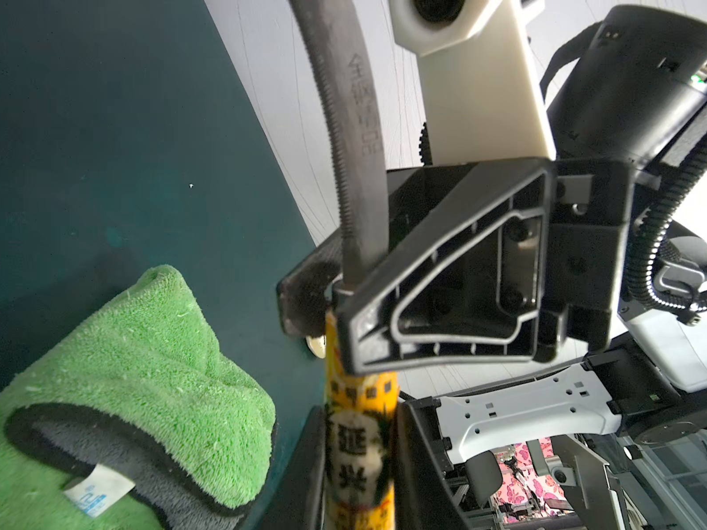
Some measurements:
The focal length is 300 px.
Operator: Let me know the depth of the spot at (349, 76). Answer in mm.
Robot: Around 60 mm.
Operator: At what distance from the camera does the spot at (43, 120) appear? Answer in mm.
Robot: Around 195 mm.
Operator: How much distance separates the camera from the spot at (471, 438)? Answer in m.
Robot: Around 0.376 m.
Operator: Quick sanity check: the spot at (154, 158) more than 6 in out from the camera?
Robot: Yes.
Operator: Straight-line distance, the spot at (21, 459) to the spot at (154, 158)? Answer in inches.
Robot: Around 9.1 in.
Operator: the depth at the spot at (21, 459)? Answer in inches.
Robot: Around 4.9 in.
